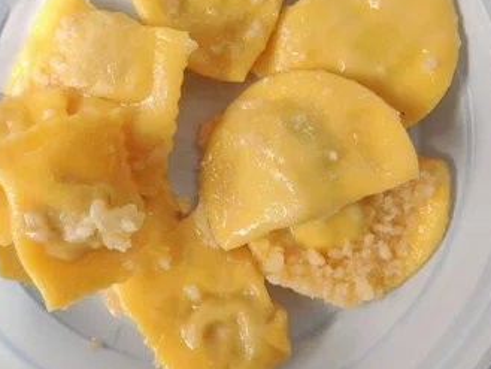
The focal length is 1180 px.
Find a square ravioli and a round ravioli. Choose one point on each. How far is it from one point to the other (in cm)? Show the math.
Square ravioli: at (111, 72), depth ≈ 34.2 cm
Round ravioli: at (299, 154), depth ≈ 33.3 cm
Difference across the image ≈ 5.9 cm
Depth difference = 34.2 − 33.3 = 0.9 cm
Total distance = √(difference across the image² + depth difference²) = √(5.9² + 0.9²) = 6.0 cm
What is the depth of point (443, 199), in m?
0.340
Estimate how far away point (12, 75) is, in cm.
35.0
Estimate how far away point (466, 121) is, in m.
0.343
